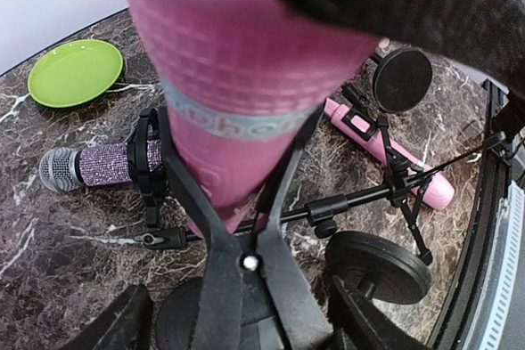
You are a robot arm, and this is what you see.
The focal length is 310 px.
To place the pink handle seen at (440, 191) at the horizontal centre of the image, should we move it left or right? left
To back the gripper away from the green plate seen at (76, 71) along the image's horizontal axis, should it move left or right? right
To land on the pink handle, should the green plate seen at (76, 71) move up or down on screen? down
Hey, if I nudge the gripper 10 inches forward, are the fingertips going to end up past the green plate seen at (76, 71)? no
